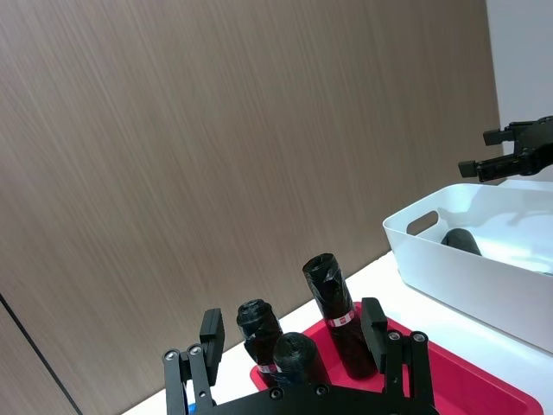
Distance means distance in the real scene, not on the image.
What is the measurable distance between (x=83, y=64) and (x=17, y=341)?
36.4cm

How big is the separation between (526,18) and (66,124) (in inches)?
32.77

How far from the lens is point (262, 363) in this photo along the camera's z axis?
36.0cm

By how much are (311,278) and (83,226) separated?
0.310 m

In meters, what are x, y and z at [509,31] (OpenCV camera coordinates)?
(0.477, -0.354, 0.694)

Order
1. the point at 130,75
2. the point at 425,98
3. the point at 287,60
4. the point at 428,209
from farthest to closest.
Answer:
the point at 425,98, the point at 428,209, the point at 287,60, the point at 130,75

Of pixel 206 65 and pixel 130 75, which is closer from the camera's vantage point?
pixel 130 75

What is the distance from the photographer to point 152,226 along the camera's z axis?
49.1 cm

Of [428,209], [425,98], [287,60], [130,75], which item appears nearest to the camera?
[130,75]

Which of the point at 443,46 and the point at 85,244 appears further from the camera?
the point at 443,46

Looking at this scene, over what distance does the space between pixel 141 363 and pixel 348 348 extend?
0.313 metres

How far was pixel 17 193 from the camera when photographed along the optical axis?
41.6 cm

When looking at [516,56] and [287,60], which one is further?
[516,56]

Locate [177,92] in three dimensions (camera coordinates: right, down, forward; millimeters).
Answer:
(-143, -158, 483)

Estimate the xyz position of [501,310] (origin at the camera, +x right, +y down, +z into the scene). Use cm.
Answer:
(27.3, 13.1, 41.1)

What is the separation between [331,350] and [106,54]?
1.607 feet

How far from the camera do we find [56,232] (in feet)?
1.440

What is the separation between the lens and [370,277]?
2.096ft

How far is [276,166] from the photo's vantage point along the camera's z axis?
0.565 metres

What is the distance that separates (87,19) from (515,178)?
913 millimetres

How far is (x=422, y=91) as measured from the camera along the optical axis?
26.67 inches

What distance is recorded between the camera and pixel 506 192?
541 millimetres

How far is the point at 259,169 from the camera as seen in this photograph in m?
0.552
